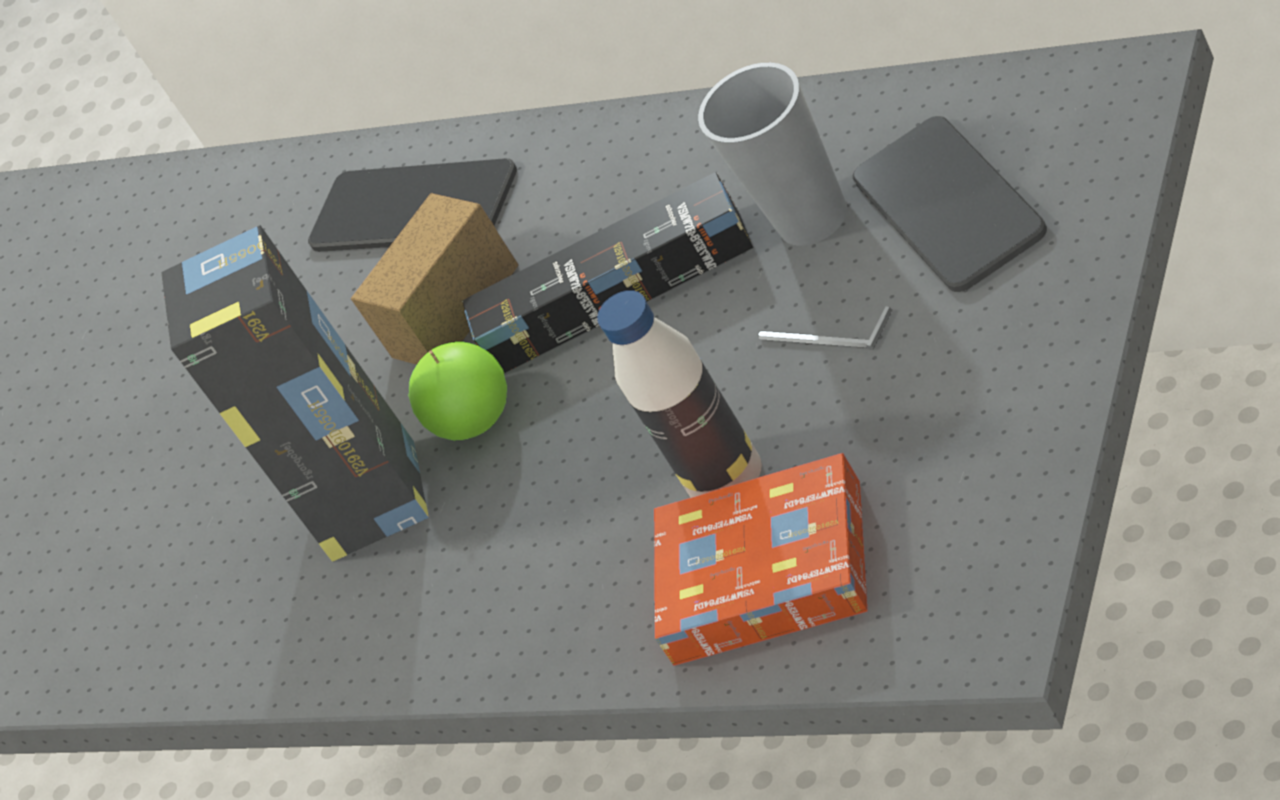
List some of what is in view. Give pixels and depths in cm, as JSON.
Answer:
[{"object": "phone", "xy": [949, 203], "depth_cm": 222.7}, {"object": "bottle", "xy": [676, 398], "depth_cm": 208.5}]

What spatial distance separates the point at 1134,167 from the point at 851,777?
771 millimetres

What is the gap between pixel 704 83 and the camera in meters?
2.858

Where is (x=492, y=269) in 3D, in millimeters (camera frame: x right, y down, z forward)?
(-96, -85, 2352)

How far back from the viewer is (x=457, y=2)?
9.379 ft

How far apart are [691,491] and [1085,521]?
25.2 cm

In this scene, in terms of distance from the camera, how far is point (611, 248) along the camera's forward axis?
2.286 m

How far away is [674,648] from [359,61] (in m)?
1.004

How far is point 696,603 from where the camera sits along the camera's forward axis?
2.066m

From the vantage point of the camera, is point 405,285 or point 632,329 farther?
point 405,285

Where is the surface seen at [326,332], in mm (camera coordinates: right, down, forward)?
(-191, -41, 2204)

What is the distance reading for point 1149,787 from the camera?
269.0 centimetres

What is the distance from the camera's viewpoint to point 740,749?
2880mm

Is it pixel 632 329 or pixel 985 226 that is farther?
pixel 985 226

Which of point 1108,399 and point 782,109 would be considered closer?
point 1108,399

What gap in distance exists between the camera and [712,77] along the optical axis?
285.0 cm

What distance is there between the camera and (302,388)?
7.084ft

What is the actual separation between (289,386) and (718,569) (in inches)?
11.29
